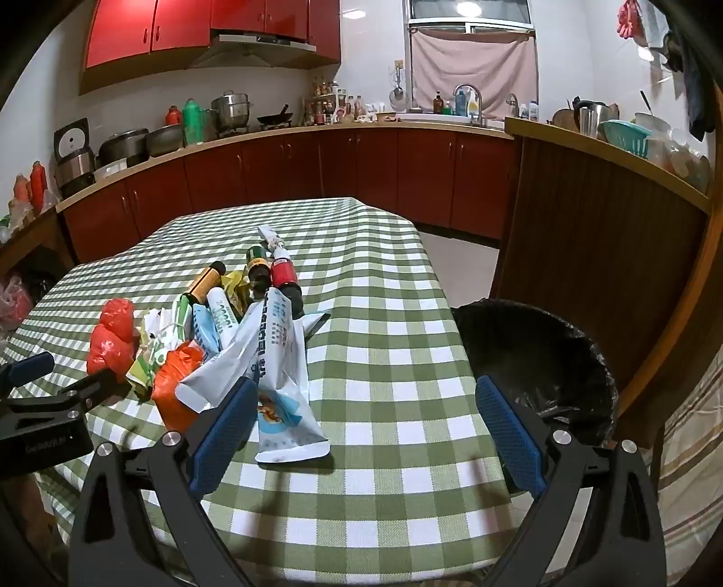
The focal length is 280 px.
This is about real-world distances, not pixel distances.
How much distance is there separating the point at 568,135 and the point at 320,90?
2.376 metres

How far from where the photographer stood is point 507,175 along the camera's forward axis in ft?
4.475

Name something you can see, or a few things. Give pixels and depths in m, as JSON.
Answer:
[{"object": "white-blue pouch", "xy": [285, 398], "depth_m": 0.130}, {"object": "back wall", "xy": [275, 84], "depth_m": 1.705}, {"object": "wooden cabinet", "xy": [588, 253], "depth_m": 0.483}, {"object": "black liner", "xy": [542, 361], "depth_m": 0.302}]

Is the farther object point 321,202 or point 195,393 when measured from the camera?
point 321,202

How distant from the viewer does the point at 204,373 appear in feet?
0.427

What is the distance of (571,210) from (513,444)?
2.020 ft

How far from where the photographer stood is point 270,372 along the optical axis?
13.4 cm

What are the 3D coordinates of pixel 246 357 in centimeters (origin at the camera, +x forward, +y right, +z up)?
(15.1, -7.0, -3.1)

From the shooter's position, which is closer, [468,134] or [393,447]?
[393,447]

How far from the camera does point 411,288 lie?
0.808 feet

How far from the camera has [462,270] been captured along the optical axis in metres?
1.449

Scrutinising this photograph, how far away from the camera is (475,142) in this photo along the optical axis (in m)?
1.342

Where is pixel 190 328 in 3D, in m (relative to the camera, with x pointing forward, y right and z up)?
(0.194, -0.144, -0.019)

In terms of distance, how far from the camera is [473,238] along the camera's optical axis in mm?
1763

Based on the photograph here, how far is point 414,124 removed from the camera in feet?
4.770

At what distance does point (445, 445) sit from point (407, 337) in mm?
87

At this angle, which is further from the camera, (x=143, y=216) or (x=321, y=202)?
(x=143, y=216)

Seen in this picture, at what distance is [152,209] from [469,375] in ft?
4.803
